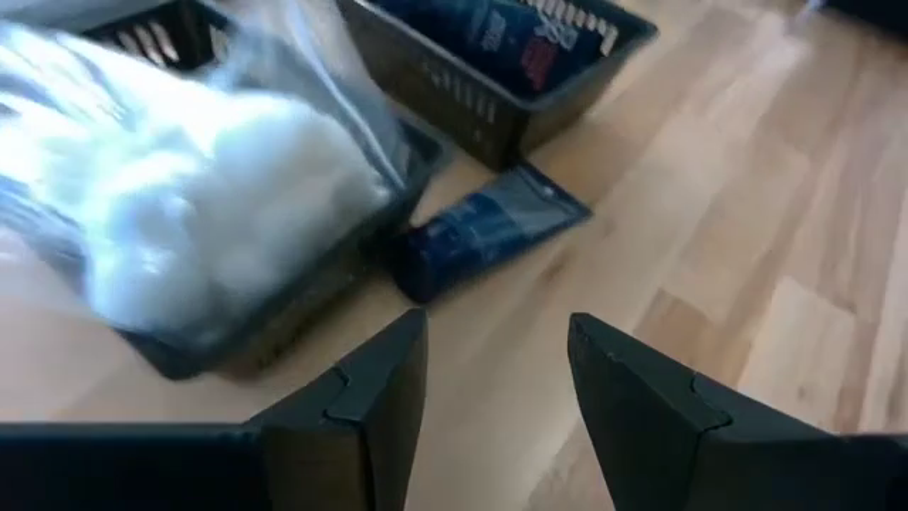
The dark blue tube sits 0.08 m from the gripper's fingertips.
